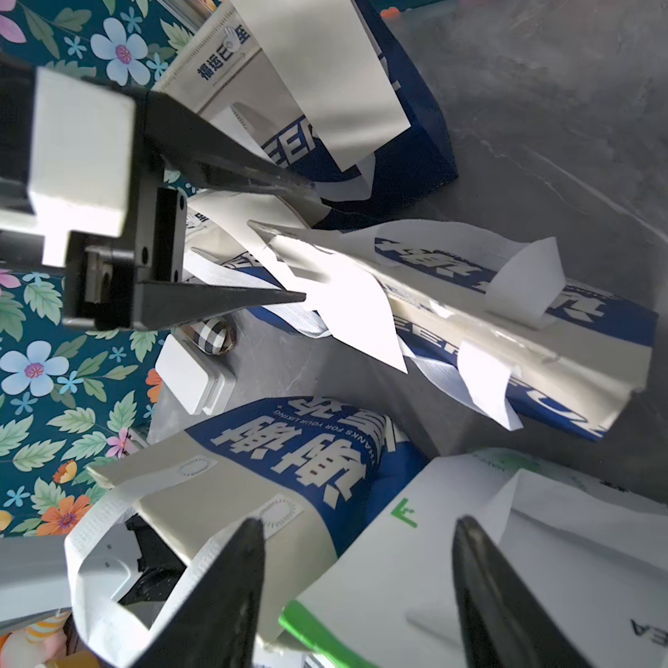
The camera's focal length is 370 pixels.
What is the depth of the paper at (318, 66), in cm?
27.0
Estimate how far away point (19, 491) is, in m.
0.648
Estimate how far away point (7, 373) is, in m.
0.597
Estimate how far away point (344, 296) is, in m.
0.220
